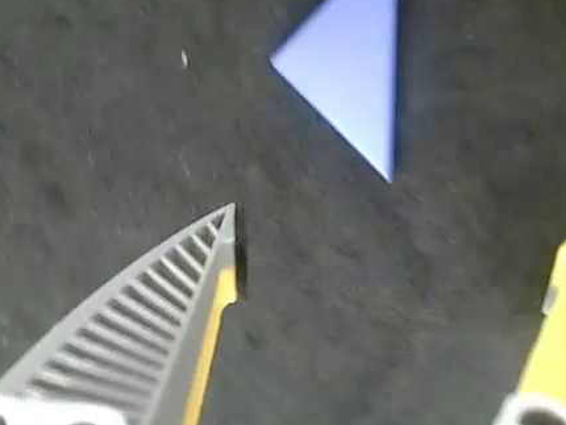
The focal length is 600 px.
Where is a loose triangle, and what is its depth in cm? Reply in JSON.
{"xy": [353, 73], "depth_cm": 16.6}
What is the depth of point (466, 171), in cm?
17.1
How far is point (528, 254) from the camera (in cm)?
17.6
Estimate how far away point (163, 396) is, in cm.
8.2
